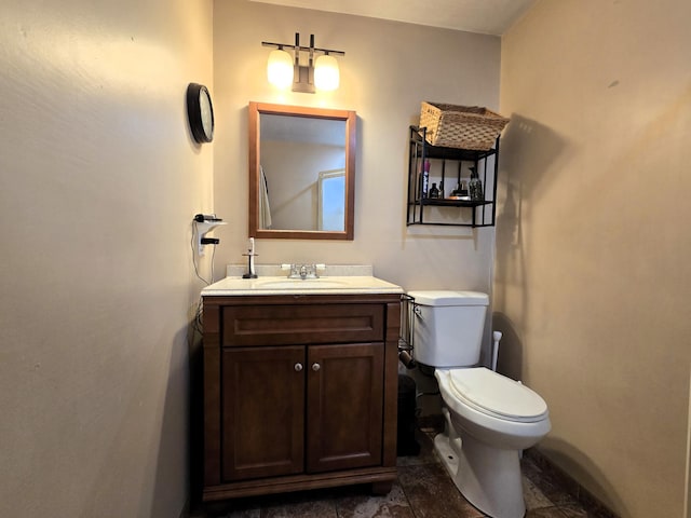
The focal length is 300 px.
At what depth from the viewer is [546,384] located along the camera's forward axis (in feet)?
4.99

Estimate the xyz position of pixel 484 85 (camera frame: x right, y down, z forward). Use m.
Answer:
(0.86, -1.07, 1.87)

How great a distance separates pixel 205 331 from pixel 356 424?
0.74 meters

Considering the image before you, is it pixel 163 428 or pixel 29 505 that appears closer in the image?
pixel 29 505

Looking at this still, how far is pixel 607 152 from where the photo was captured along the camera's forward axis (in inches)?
48.9

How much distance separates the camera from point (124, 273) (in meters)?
0.76

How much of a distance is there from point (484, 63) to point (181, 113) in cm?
176

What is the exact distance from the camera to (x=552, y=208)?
4.96 feet

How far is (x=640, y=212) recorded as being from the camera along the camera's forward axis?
1.13 metres

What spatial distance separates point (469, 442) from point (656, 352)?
79 centimetres

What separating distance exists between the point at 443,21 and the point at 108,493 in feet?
8.06

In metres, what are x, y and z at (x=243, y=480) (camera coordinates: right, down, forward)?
(-0.41, 0.89, 1.21)

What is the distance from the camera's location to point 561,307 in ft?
4.78

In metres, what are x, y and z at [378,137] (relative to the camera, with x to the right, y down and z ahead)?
(0.19, -0.71, 1.78)

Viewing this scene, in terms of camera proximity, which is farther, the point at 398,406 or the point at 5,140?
the point at 398,406

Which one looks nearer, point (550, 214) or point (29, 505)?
point (29, 505)

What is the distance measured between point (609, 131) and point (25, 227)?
1.81 m

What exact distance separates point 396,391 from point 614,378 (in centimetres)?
86

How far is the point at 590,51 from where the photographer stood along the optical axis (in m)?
1.33

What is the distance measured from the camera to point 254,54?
1.64 meters

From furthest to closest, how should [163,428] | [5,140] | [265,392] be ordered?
[265,392]
[163,428]
[5,140]

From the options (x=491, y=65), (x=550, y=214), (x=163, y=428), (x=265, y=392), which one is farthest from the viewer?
(x=491, y=65)

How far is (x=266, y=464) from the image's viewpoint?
123 cm
